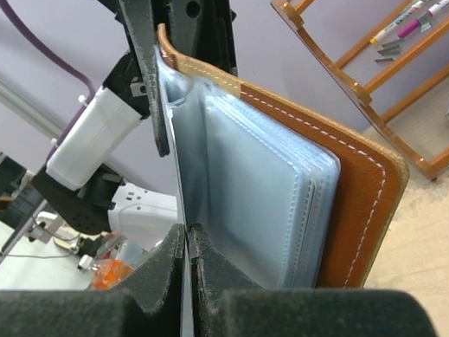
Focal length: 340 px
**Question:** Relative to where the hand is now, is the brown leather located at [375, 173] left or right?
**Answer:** Right.

